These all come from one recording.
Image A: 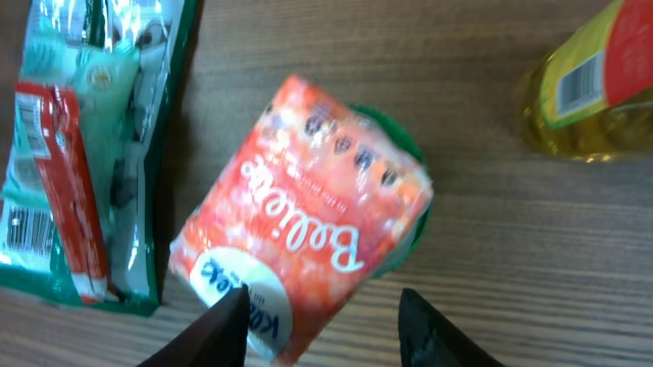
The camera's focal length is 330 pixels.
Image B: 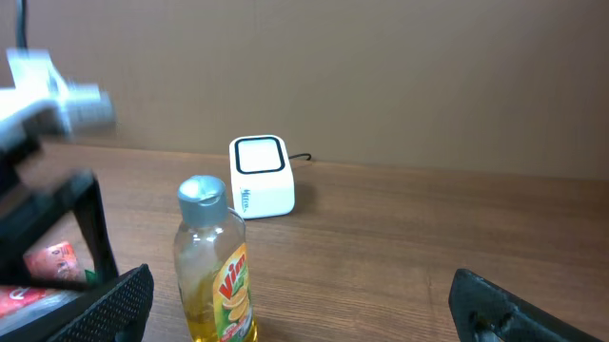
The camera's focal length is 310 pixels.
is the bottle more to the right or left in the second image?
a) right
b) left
b
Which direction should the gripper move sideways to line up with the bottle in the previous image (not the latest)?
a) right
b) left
a
